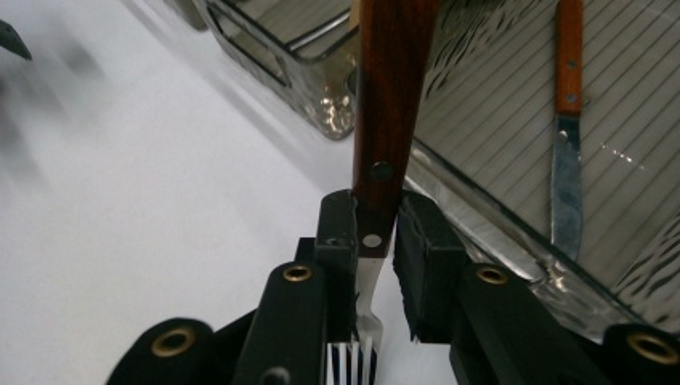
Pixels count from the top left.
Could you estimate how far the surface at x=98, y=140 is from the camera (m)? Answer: 0.280
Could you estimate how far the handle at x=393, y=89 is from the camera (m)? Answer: 0.070
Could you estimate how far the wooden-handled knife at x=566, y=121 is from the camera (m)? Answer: 0.210
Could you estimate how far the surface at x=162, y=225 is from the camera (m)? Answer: 0.236
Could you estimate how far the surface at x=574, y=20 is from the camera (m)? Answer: 0.234
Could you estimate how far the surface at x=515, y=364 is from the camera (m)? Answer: 0.048
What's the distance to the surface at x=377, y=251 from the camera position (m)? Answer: 0.103
